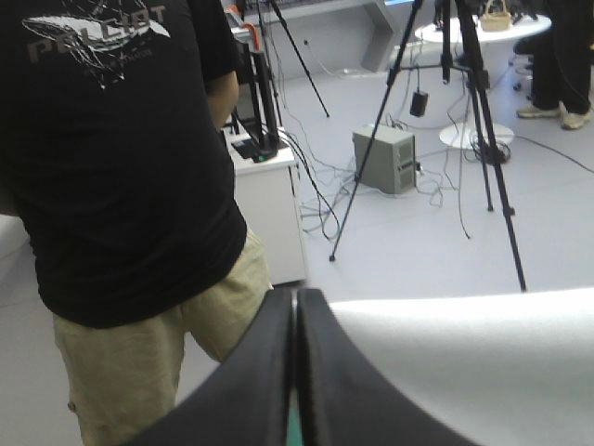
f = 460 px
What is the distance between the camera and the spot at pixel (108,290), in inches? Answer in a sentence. The spot at pixel (108,290) appears at a camera distance of 25.7 in.
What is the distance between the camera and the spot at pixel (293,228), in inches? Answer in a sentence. The spot at pixel (293,228) appears at a camera distance of 70.7 in.
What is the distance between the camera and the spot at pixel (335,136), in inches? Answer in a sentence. The spot at pixel (335,136) appears at a camera distance of 120.0 in.
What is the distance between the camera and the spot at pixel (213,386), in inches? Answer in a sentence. The spot at pixel (213,386) appears at a camera distance of 2.9 in.
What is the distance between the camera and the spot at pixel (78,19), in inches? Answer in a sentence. The spot at pixel (78,19) appears at a camera distance of 20.6 in.
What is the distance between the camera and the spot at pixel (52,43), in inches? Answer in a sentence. The spot at pixel (52,43) appears at a camera distance of 20.1 in.
